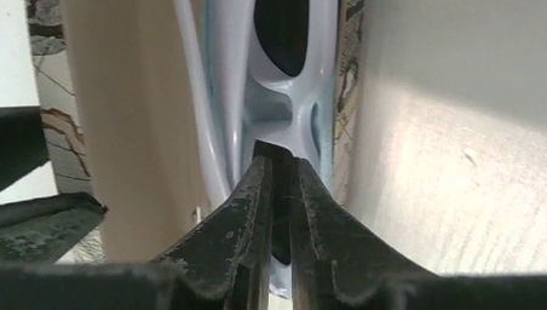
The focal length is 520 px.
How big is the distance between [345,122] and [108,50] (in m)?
0.070

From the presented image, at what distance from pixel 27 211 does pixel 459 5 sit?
12.3cm

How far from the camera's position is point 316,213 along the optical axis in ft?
0.332

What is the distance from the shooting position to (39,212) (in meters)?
0.132

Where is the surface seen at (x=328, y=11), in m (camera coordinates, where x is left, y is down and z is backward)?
(-0.014, -0.037, -0.131)

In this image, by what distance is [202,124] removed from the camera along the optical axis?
0.141 metres

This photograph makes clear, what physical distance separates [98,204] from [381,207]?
9.5 centimetres

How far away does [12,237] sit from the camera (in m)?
0.131

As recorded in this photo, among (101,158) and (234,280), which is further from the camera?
(101,158)

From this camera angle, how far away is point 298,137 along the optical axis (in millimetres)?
150

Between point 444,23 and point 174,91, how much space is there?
0.077 meters

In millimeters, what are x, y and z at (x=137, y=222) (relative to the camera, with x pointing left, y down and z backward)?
(39, 19, -151)

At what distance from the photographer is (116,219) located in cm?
14.7

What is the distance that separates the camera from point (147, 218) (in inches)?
6.01

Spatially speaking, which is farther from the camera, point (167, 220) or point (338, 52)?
point (167, 220)

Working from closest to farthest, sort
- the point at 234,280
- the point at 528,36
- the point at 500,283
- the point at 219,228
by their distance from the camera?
1. the point at 500,283
2. the point at 234,280
3. the point at 219,228
4. the point at 528,36

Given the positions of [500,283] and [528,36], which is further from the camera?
[528,36]

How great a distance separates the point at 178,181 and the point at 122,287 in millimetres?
121

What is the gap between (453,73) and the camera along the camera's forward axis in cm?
14.5

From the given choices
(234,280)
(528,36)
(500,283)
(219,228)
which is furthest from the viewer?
(528,36)

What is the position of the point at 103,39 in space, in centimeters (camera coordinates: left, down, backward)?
(4.1, -2.8, -12.5)

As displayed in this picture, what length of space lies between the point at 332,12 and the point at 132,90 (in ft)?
0.182

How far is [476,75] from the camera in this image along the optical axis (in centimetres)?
14.2
